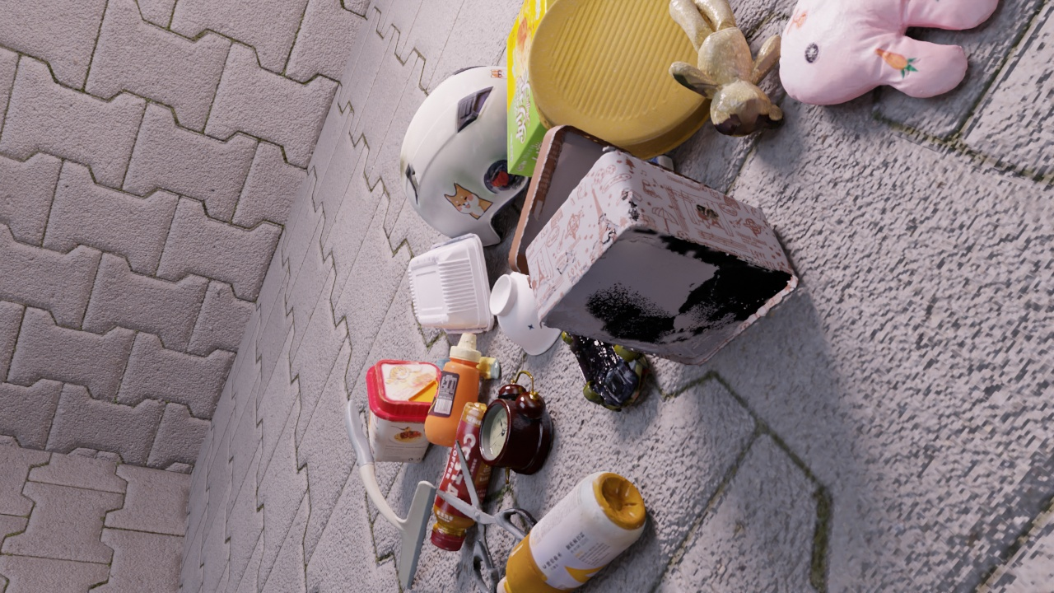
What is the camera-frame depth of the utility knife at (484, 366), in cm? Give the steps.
Edge pixels: (437, 366), (501, 366)
True size across the line of sight ≈ 9.0 cm
Size in pixels = 501 − 437 = 64 px
Focal length ≈ 760 px
Distance from the camera = focal length × true size ÷ size in pixels = 760 × 9.0 ÷ 64 = 106.9 cm
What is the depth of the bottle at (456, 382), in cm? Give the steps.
Edge pixels: (475, 334), (437, 445)
True size across the line of sight ≈ 15.4 cm
Size in pixels = √((475 − 437)² + (445 − 334)²) = 117 px
Distance from the camera = focal length × true size ÷ size in pixels = 760 × 15.4 ÷ 117 = 100.0 cm
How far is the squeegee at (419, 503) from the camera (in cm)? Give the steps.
Edge pixels: (346, 403), (412, 584)
True size across the line of sight ≈ 25.7 cm
Size in pixels = √((412 − 346)² + (584 − 403)²) = 193 px
Distance from the camera = focal length × true size ÷ size in pixels = 760 × 25.7 ÷ 193 = 101.2 cm
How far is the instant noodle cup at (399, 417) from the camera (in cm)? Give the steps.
Edge pixels: (402, 360), (402, 462)
True size across the line of sight ≈ 14.9 cm
Size in pixels = 462 − 360 = 102 px
Distance from the camera = focal length × true size ÷ size in pixels = 760 × 14.9 ÷ 102 = 111.0 cm
